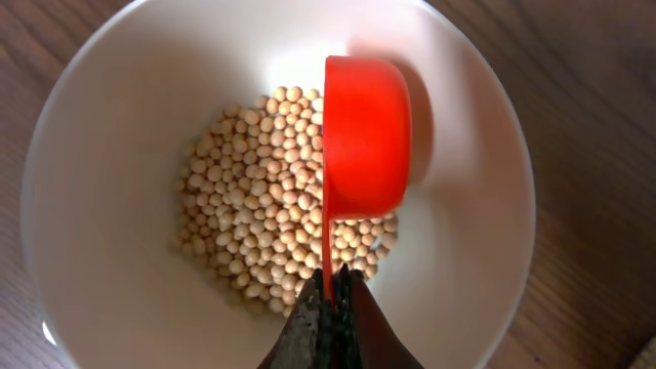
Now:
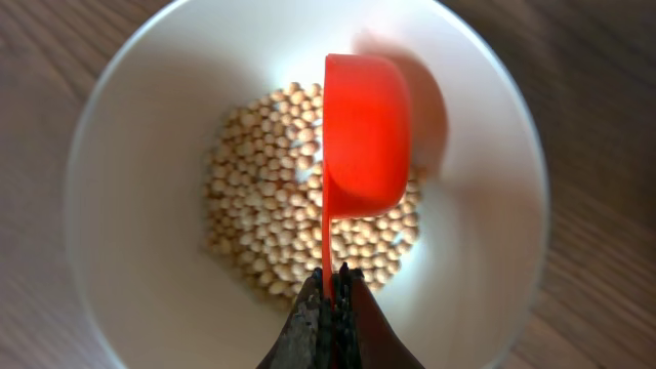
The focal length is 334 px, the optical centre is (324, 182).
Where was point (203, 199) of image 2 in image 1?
[177, 194]
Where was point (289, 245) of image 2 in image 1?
[269, 247]
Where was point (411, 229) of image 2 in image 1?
[390, 234]
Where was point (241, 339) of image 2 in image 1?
[217, 345]
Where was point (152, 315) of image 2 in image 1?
[122, 319]
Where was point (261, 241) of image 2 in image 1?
[239, 242]
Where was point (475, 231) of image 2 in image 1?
[457, 236]
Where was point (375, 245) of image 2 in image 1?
[355, 249]
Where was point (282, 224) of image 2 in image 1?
[263, 225]
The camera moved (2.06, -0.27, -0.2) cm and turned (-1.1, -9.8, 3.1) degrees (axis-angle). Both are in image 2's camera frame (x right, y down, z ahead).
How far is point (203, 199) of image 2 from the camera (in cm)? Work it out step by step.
In image 1: (177, 194)
Lens distortion: small
With the camera's turn undone = (177, 194) rotated by (1.1, 9.8, -3.1) degrees = (242, 193)
Parallax in x = 242 - 203 = 39 px
Pixels from centre = 242 - 324 = -82 px
Depth = (focal length * move right - pixels from centre * move ahead) / parallax = (334 * 2.06 - (-82) * (-0.2)) / 39 = (688.04 - 16.4) / 39 = 671.64 / 39 = 17.2 cm
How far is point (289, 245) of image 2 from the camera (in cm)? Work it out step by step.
In image 1: (269, 247)
Lens distortion: small
With the camera's turn undone = (269, 247) rotated by (1.1, 9.8, -3.1) degrees = (330, 241)
Parallax in x = 330 - 289 = 41 px
Pixels from centre = 330 - 324 = 6 px
Depth = (focal length * move right - pixels from centre * move ahead) / parallax = (334 * 2.06 - 6 * (-0.2)) / 41 = (688.04 - (-1.2)) / 41 = 689.24 / 41 = 16.8 cm
